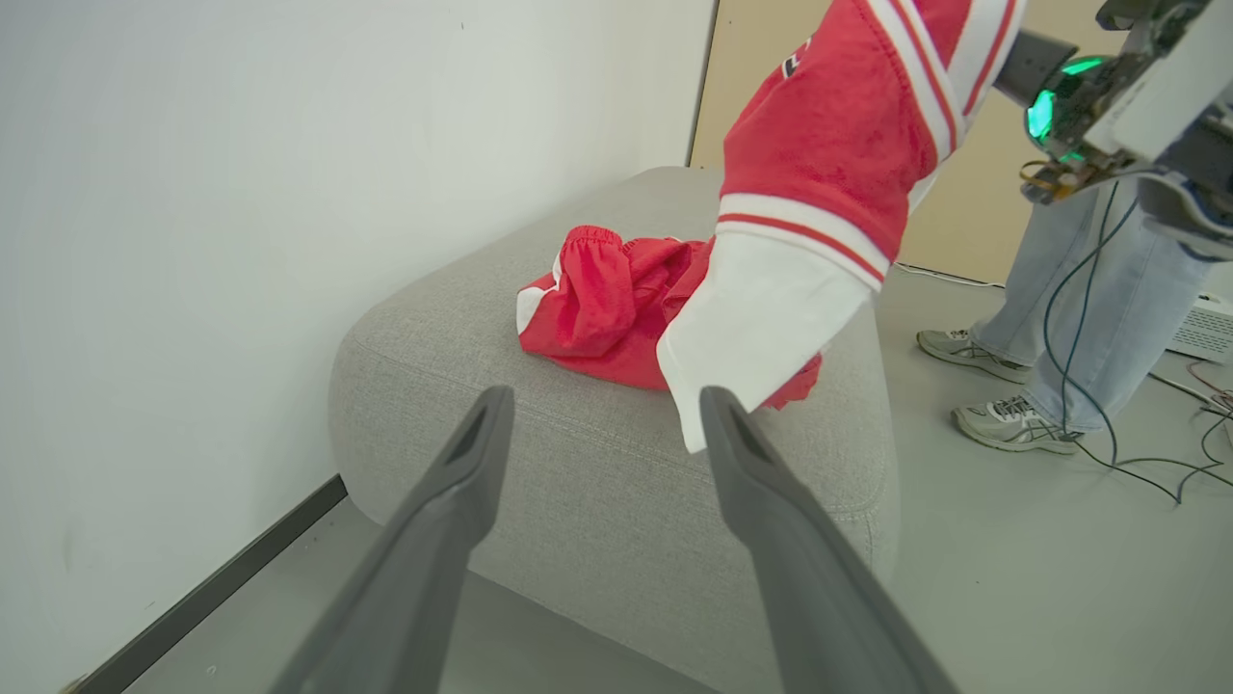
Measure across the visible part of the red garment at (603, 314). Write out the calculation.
Actual size ≈ 10.8 cm
Edges: (588, 374), (622, 243)
Size in the image = √((622 - 588)² + (374 - 243)²) = 135 px
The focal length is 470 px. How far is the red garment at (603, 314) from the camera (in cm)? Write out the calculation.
Distance = focal length · actual size / size in the image = 470 · 10.8 / 135 = 37.6 cm
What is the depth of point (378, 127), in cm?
52.6
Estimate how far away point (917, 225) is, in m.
1.62
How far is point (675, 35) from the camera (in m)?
1.23
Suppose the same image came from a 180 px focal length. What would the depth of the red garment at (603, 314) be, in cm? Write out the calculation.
Distance = focal length · actual size / size in the image = 180 · 10.8 / 135 = 14.4 cm
